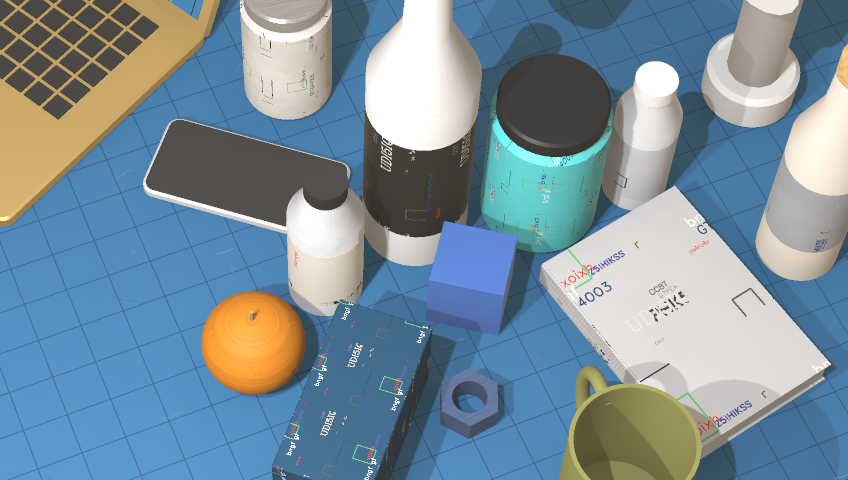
> Depth estimate for the book at (684, 318), please.
about 1.49 m
> Depth estimate for the jar at (546, 151), please.
about 1.42 m
> Depth estimate for the phone at (228, 173), please.
about 1.55 m
> Depth estimate for the surface at (568, 166), please.
about 1.43 m
